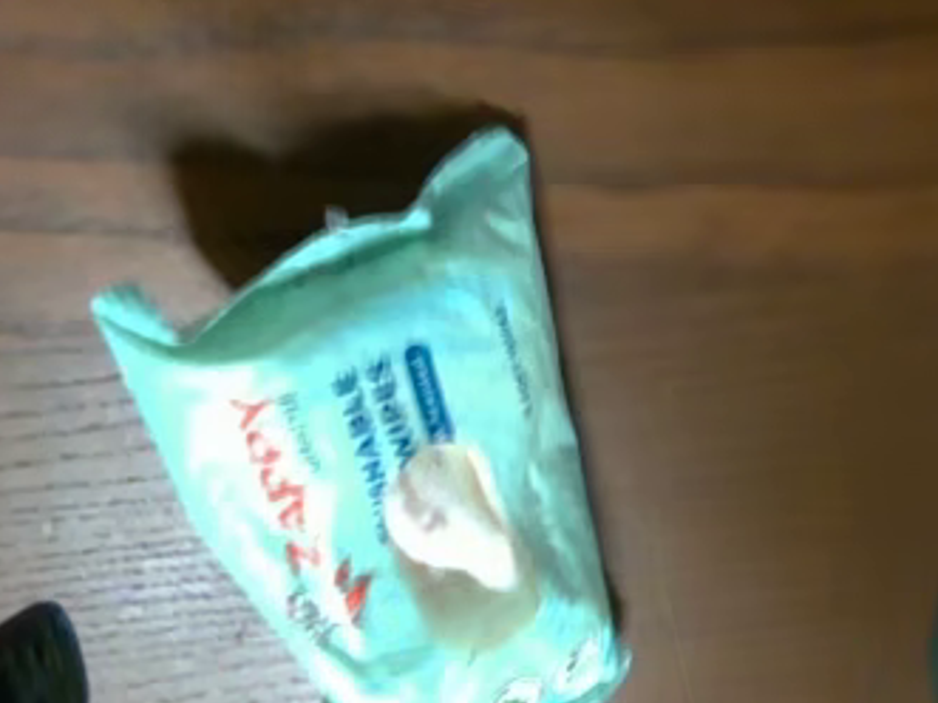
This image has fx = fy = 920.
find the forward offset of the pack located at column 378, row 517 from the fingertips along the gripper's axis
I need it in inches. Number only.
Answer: 1.9
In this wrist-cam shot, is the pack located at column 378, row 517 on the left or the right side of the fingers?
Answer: left
